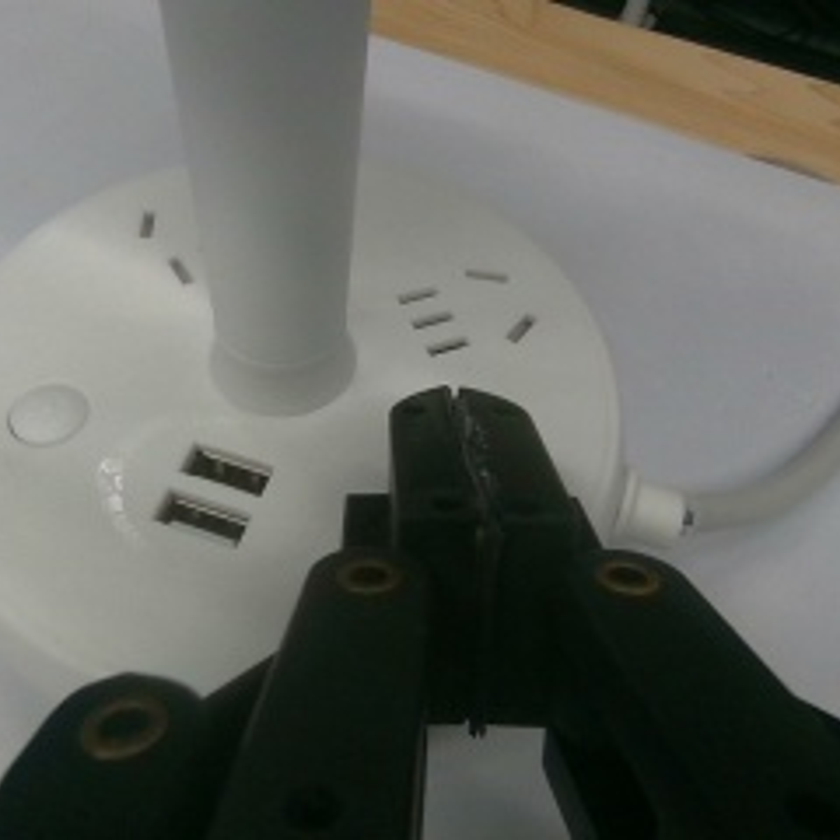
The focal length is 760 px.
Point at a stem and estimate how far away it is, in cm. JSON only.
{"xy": [271, 194], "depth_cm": 9.0}
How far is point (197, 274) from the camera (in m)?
0.139
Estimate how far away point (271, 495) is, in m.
0.114
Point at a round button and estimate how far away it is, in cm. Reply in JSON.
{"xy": [47, 414], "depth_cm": 12.0}
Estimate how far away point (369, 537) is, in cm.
8.6
